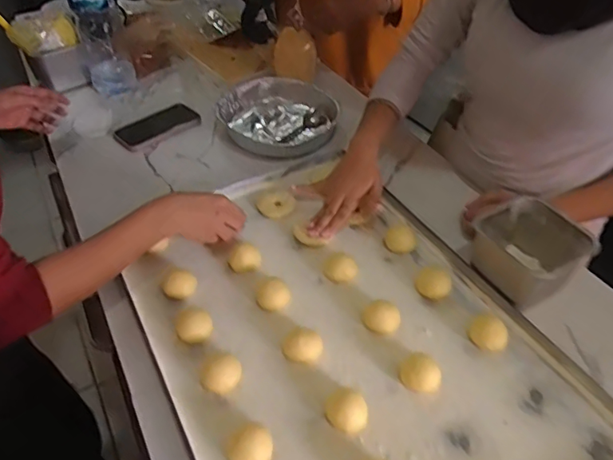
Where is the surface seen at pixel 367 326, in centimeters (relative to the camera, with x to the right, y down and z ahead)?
(7.4, 11.6, 60.0)

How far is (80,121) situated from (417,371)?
0.767 metres

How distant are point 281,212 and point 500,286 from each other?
1.055 ft

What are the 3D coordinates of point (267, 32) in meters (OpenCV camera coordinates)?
(-0.077, -0.391, 0.983)

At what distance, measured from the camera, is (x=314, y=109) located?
3.028 ft

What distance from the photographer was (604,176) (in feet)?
2.305

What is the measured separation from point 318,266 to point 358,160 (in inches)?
6.56

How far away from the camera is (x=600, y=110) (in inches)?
24.76

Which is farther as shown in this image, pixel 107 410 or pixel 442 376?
pixel 107 410

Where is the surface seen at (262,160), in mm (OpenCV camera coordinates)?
(-74, -115, 824)

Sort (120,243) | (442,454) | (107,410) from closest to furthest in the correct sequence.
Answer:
(442,454), (120,243), (107,410)

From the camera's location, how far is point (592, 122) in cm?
64.3

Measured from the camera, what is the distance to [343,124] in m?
0.876

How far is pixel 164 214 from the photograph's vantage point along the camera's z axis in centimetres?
57.7

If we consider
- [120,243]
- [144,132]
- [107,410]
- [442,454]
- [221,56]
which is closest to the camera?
[442,454]

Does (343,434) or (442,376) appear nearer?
(343,434)

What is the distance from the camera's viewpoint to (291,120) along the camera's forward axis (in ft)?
2.992

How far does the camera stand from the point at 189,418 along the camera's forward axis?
518 millimetres

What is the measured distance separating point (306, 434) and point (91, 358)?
1.065 metres

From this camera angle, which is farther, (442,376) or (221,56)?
(221,56)

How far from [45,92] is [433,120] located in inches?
54.56

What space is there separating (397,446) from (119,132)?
2.256ft

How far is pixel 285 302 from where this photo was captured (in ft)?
2.044
